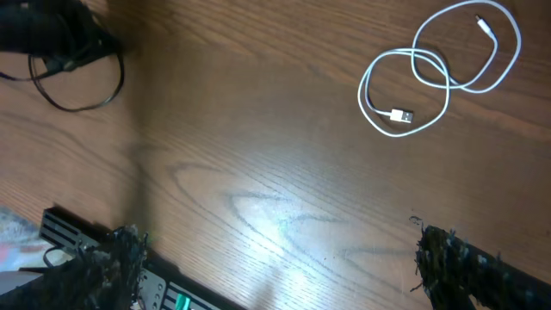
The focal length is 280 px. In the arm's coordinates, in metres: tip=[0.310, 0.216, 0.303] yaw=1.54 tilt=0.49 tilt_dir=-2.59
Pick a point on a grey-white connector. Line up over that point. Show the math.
Grey-white connector: pixel (402, 116)
Going straight down, the gripper lands at: (335, 173)
Offset right in the picture ~ 0.084 m
Offset up in the picture ~ 0.077 m
Picture right, in the arm's axes = (cos(yaw), sin(yaw)) = (cos(1.54), sin(1.54)) = (0.031, 1.000)
Picture up, in the arm's axes = (-sin(yaw), cos(yaw)) = (-1.000, 0.031)
Move = offset right * picture right + offset up * picture up = 0.084 * (0.031, 1.000) + 0.077 * (-1.000, 0.031) = (-0.074, 0.086) m
Goal = tip + move = (0.310, 0.216) + (-0.074, 0.086) = (0.236, 0.302) m
Length of the move = sqrt((-0.074)**2 + 0.086**2) = 0.113 m
Lined up before moving (within 0.02 m)? 0.113 >= 0.02, so no
